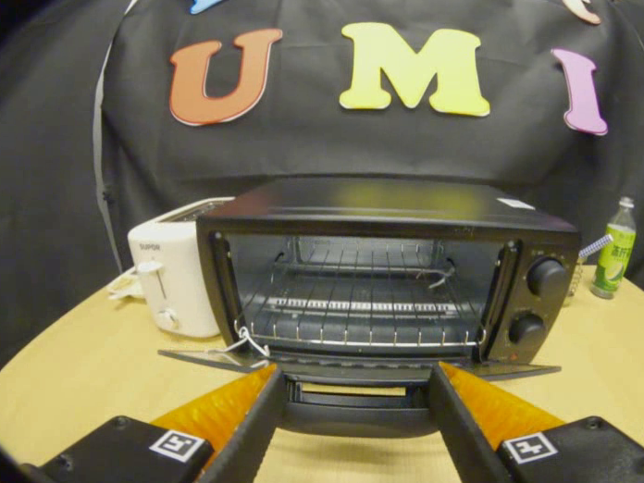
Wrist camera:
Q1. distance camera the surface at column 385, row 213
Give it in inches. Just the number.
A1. 9.0

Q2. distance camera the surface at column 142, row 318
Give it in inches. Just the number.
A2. 15.6

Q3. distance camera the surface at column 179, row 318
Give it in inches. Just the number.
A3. 13.1

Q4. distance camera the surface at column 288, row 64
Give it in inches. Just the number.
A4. 23.4

